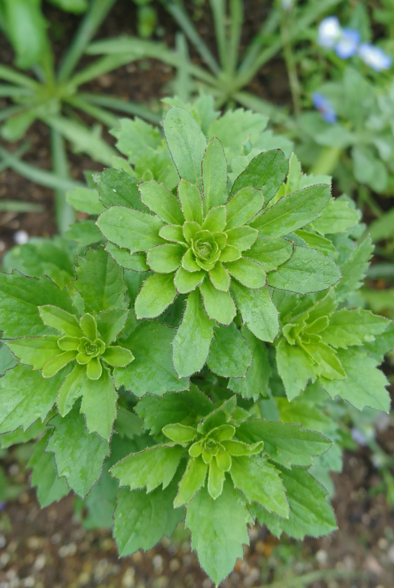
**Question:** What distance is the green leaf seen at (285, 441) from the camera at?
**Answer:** roughly 9.6 inches

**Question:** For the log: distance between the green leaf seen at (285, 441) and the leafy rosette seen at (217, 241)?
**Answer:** roughly 3.2 inches

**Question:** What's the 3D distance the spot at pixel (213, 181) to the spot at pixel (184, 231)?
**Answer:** roughly 0.8 inches

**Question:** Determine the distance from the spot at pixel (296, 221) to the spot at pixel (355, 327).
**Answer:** roughly 2.2 inches

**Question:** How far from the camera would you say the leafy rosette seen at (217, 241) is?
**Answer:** roughly 8.9 inches

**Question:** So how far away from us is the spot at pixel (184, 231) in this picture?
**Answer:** roughly 8.8 inches

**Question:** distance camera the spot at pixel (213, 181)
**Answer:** roughly 8.8 inches

